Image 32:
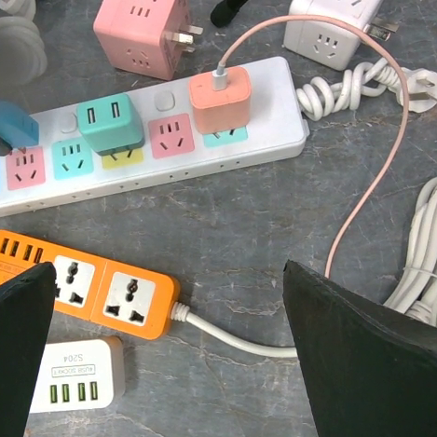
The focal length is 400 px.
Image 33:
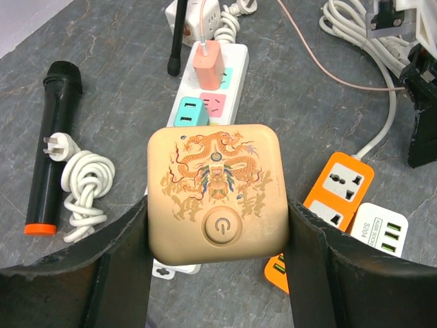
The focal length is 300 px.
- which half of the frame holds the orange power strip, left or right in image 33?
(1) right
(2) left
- 1
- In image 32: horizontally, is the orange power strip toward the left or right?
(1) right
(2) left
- 2
